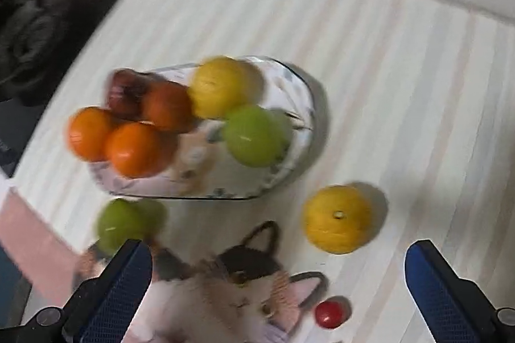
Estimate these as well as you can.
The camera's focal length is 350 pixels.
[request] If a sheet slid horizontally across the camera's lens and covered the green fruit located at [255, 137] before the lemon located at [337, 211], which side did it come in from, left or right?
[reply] left
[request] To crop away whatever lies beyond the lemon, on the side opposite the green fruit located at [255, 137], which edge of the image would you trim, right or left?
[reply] right
